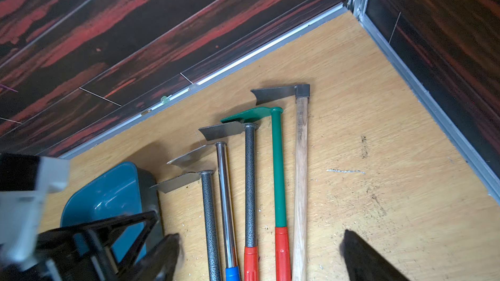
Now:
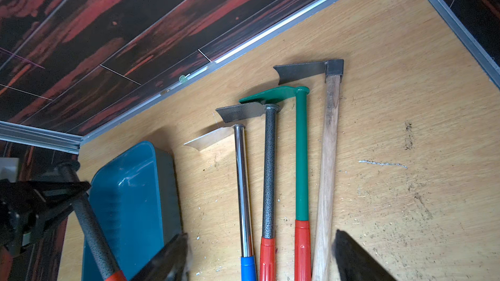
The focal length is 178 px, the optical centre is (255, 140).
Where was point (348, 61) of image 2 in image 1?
[314, 85]
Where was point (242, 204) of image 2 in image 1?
[225, 217]
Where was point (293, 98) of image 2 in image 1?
[269, 117]
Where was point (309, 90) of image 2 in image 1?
[282, 110]
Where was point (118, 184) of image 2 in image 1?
[95, 207]
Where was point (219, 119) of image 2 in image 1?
[202, 138]
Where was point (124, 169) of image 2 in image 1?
[102, 192]
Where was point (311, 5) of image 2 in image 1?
[281, 37]
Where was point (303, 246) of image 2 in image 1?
[282, 251]
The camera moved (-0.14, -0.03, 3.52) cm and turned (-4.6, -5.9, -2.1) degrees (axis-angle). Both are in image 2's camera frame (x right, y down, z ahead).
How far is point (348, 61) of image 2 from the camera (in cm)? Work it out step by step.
Match in image 1: (314, 85)
Lens distortion: small
Corrected for the turn = (314, 85) rotated by (4.6, 5.9, 2.1) degrees = (340, 69)
Parallax in x = 340 − 348 = -8 px, too small to triangulate
Estimated depth ≈ 35.4 cm
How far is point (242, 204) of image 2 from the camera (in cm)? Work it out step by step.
Match in image 1: (225, 217)
Lens distortion: small, but non-square pixels can throw off triangulation
Estimated depth ≈ 34.3 cm
